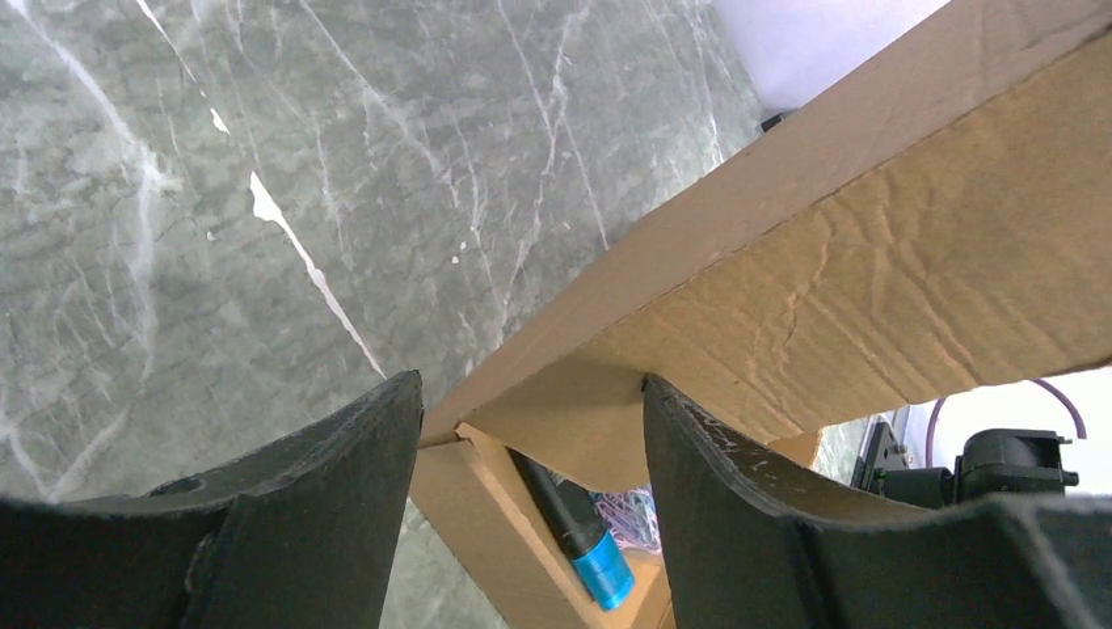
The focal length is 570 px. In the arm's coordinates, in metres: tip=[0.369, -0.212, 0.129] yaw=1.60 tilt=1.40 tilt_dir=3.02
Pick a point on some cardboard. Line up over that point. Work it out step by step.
Cardboard: pixel (863, 278)
Spot straight below the gripper: (482, 403)
Gap right in the picture: about 0.021 m
Gap up in the picture: about 0.006 m
Picture right, in the arm's axes = (cos(yaw), sin(yaw)) = (cos(1.60), sin(1.60)) = (-0.029, 1.000)
Picture up, in the arm's axes = (-sin(yaw), cos(yaw)) = (-1.000, -0.029)
Move = gap right * picture right + gap up * picture up = 0.021 * (-0.029, 1.000) + 0.006 * (-1.000, -0.029) = (-0.007, 0.021) m
Target = tip + move = (0.369, -0.212) + (-0.007, 0.021) = (0.362, -0.191) m
Distance to move = sqrt((-0.007)^2 + 0.021^2) = 0.022 m
Lined up before moving (within 0.02 m)? 0.022 >= 0.02, so no
